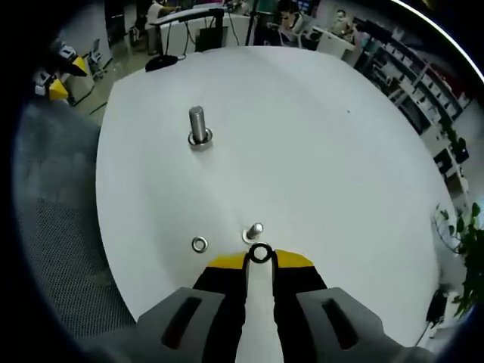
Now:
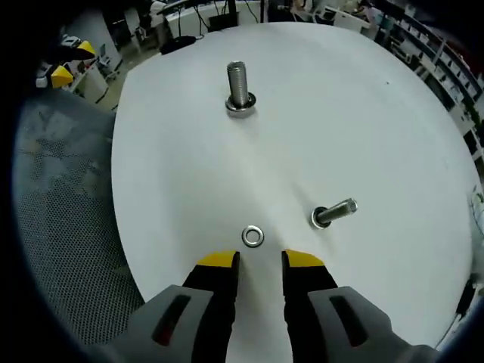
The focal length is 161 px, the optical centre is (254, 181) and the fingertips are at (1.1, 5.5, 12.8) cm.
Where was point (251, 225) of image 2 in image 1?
[199, 236]
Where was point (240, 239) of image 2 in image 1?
[191, 245]
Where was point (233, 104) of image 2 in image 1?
[193, 140]
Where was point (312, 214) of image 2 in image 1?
[244, 231]
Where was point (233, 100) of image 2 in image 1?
[193, 136]
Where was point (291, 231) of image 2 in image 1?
[229, 242]
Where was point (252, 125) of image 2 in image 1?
[208, 158]
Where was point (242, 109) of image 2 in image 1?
[200, 144]
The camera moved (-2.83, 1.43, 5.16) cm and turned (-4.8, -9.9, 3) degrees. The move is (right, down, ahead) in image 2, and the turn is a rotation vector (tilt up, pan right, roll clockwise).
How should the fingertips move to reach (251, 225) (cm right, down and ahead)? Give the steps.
In image 1: (199, 236)
Lens distortion: too large to triangulate
Depth by eye ≈ 13.9 cm
Right of the camera = (x − centre x) × depth ÷ focal length = (251 − 254) × 13.9 ÷ 161 = -0.3 cm
Down from the camera = (y − centre y) × depth ÷ focal length = (225 − 181) × 13.9 ÷ 161 = 3.8 cm
From the fingertips = (right, down, depth) − fingertips = (-0.3, 3.8, 13.9) − (1.1, 5.5, 12.8) = (-1.4, -1.7, 1.1) cm
Would closing now pinch that exact spot? maybe
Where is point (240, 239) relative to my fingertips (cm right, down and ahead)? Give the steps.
In image 1: (191, 245)
Lens distortion: too large to triangulate
Depth by eye ≈ 13.5 cm
Right of the camera ≈ -1.2 cm
Down from the camera ≈ 5.1 cm
From the fingertips = (right, down, depth) − fingertips = (-1.2, 5.1, 13.5) − (1.1, 5.5, 12.8) = (-2.3, -0.4, 0.7) cm
Would closing now pinch that exact spot? maybe
